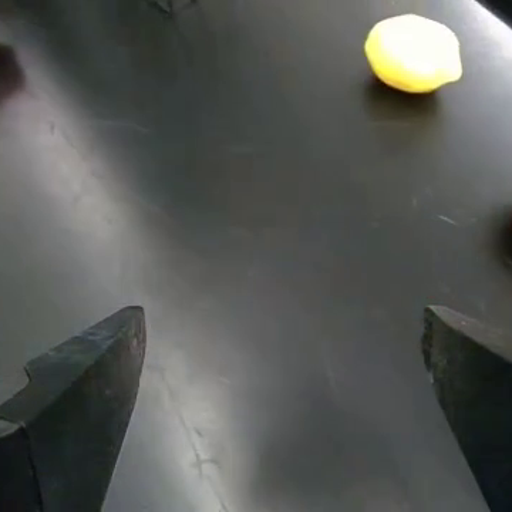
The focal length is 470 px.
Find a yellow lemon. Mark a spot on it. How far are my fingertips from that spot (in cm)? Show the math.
Where the fingertips would meet: pixel (297, 334), depth ≈ 10.9 cm
Yellow lemon: pixel (413, 43), depth ≈ 32.4 cm
Ahead = object depth - fingertip depth = 32.4 - 10.9 = 21.5 cm
Right of the fingertips ≈ 10.3 cm
Down from the fingertips ≈ -16.7 cm
Total distance = √(ahead² + right² + down²) = √(21.5² + 10.3² + (-16.7)²) = 29.1 cm
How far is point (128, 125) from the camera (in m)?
0.379
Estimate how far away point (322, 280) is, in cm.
30.9
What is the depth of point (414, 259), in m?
0.308
